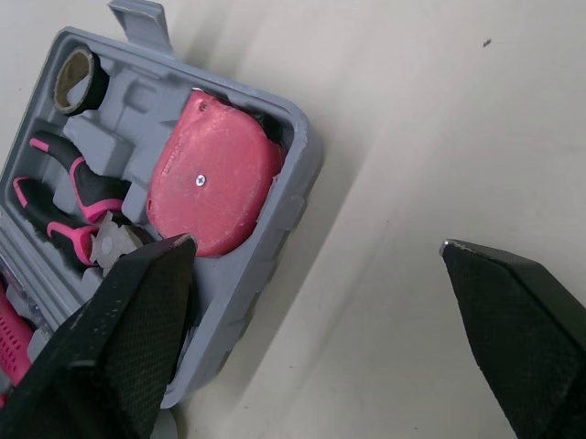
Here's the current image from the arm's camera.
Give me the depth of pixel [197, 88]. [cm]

15.3 cm.

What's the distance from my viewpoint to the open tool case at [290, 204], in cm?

Somewhere near 11.9 cm.

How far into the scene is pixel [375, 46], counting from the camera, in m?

Roughly 0.124 m from the viewpoint.

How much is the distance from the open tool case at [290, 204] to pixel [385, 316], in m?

I get 0.047 m.

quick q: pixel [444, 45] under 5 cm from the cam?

No

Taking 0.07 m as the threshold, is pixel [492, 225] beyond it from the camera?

Yes

